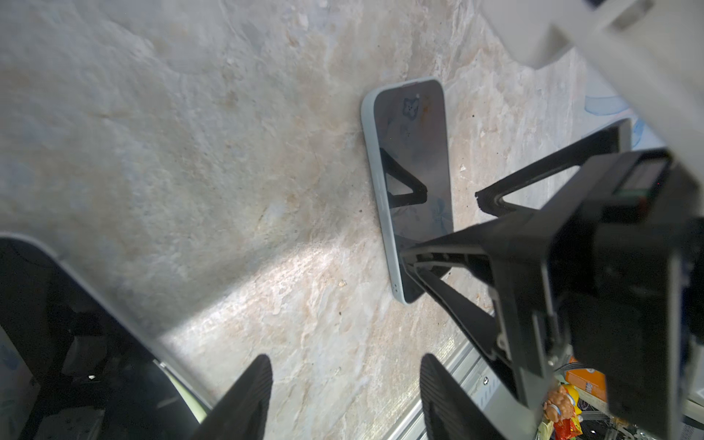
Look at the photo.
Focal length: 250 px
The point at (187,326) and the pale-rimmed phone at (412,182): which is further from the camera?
The more distant is the pale-rimmed phone at (412,182).
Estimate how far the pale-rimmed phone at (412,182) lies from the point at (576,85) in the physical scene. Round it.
Roughly 16 inches in a straight line.
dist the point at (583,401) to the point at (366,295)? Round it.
About 31 inches apart.
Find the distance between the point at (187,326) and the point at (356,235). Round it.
Best guess: 4 inches.
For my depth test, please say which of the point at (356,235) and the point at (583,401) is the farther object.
Looks like the point at (583,401).
